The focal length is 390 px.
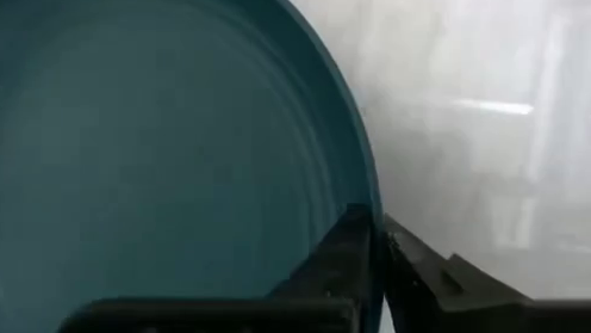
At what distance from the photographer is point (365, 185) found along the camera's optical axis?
0.345ft

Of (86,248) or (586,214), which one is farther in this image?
(86,248)

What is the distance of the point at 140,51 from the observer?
0.136 metres

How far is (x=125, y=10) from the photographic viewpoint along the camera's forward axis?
136 millimetres

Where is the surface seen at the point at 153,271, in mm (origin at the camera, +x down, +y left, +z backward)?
(36, 49, -138)

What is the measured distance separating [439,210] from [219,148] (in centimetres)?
7.6

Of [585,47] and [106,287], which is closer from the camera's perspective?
[585,47]

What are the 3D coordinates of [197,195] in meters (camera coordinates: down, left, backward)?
(0.009, 0.033, -0.133)

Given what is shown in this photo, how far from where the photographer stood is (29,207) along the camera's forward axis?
151mm

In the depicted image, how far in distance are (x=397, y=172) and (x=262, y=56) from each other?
5.9cm

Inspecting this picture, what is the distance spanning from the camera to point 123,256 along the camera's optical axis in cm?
14.1

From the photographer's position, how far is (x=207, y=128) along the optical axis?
0.429 ft

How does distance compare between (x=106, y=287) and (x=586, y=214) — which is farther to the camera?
(x=106, y=287)

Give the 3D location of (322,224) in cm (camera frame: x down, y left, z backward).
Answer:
(1.8, -0.9, -11.9)

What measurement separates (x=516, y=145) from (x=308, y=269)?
8.7 cm

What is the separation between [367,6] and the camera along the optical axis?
13.2 cm

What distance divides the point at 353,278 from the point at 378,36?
0.307 ft

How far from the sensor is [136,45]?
5.35 inches

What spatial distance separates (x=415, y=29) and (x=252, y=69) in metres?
0.057

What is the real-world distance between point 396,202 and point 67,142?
0.119 metres

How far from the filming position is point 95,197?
144 millimetres
